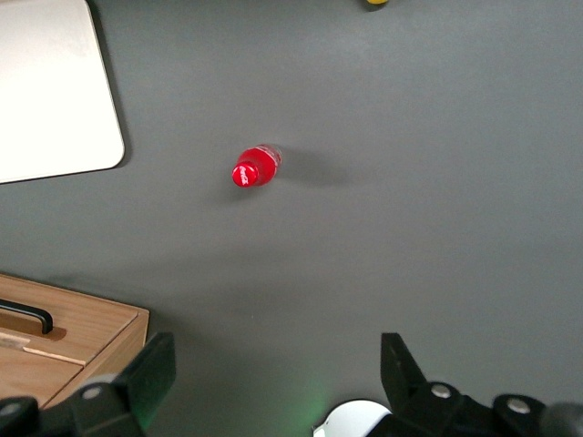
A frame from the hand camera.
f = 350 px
Would you say the beige tray seen at [51, 92] is behind the red bottle seen at [256, 167], depth-wise, from the camera's view? Return a boolean. Answer: True
please estimate depth for the black handle seen at [44, 317] Answer: 51.4 centimeters
Tell me the distance between the camera and the cabinet seen at [92, 338]. Answer: 53.8 centimeters
Which is nearer to us in this shot, the spot at pixel [372, 304] or the spot at pixel [90, 402]? Answer: The spot at pixel [90, 402]
From the viewpoint of this shot, is the spot at pixel [174, 15] under 40 centimeters away? Return a boolean. Answer: False
